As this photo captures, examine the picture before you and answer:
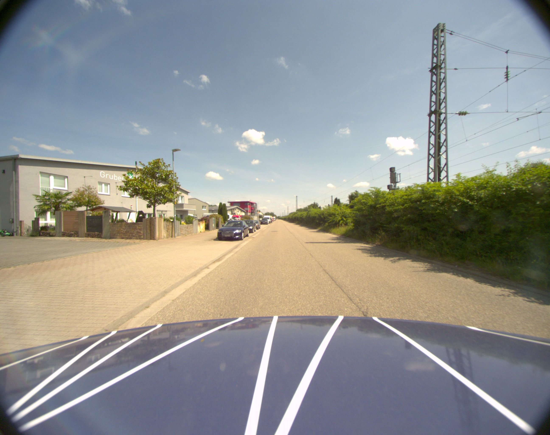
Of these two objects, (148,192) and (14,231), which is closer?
(148,192)

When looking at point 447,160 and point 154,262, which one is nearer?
point 154,262

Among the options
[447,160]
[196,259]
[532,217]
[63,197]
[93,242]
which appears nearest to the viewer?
[532,217]

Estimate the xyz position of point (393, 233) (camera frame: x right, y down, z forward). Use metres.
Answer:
(5.36, 0.66, 8.83)

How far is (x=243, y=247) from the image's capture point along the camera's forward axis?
11303 millimetres

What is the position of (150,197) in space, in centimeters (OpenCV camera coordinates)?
(-843, -148, 1301)

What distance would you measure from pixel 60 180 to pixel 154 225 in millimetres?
12791

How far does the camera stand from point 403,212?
7679 mm

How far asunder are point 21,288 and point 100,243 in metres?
8.49

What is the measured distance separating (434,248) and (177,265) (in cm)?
862

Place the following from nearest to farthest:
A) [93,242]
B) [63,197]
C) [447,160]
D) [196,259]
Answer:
[196,259]
[447,160]
[93,242]
[63,197]

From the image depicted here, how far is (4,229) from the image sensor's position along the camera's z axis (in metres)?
15.1

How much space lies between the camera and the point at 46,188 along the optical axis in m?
16.2

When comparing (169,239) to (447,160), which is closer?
(447,160)

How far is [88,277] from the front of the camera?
5.39m

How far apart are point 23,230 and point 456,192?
26.2 meters

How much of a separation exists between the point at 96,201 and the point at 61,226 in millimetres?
2682

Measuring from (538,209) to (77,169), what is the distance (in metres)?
28.4

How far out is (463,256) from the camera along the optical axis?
548 centimetres

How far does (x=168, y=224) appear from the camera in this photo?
13.9 metres

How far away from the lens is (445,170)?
9740 millimetres

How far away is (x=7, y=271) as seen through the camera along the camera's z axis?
579 centimetres

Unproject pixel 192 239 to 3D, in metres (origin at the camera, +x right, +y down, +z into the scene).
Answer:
(-6.32, 1.48, 14.62)
